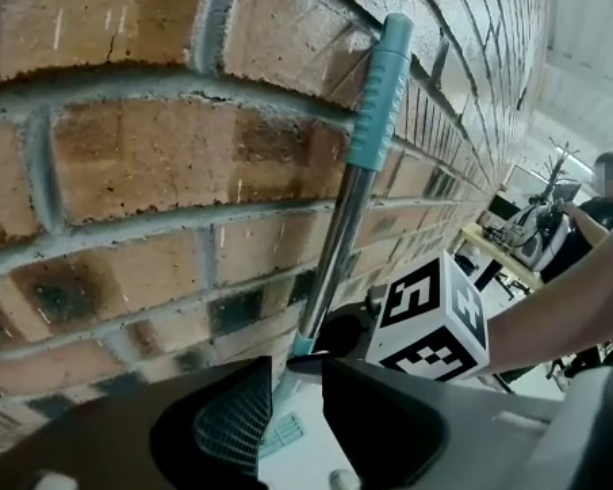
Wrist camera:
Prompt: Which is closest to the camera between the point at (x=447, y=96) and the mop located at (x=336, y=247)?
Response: The mop located at (x=336, y=247) is nearer.

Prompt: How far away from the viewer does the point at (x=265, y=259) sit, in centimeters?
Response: 14.7 cm, roughly.

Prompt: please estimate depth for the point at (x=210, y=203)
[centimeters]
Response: It's roughly 9.6 cm from the lens.

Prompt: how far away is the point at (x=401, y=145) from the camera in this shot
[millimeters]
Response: Looks like 176 mm.

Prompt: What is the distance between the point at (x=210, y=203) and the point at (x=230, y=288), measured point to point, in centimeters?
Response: Estimated: 6.9 cm.

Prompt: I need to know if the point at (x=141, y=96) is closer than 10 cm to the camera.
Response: Yes

